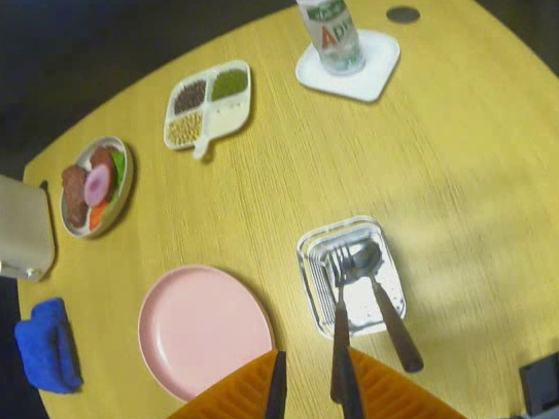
Looking at this photo, what's the depth of the spot at pixel 533,375?
A) 38.3 centimetres B) 21.0 centimetres
B
Distance of the spot at pixel 473,177 relative to the spot at pixel 160,383?
A) 48.3 centimetres B) 89.5 centimetres
A
how far away is the spot at pixel 462,378 from the camera in this shot
A) 187.1 centimetres B) 95.9 centimetres C) 49.2 centimetres D) 25.2 centimetres
D
please estimate depth for the spot at pixel 167,236
A) 45.9 centimetres B) 90.2 centimetres
A
Estimate the distance from the camera to the spot at pixel 69,102.
A) 124.4 centimetres B) 59.7 centimetres
B
Depth of the spot at pixel 117,102 from the viewer?
A) 103.5 centimetres B) 23.8 centimetres C) 38.9 centimetres D) 63.4 centimetres
D
Let me know the depth of the spot at pixel 160,383.
A) 35.6 centimetres B) 20.5 centimetres
A
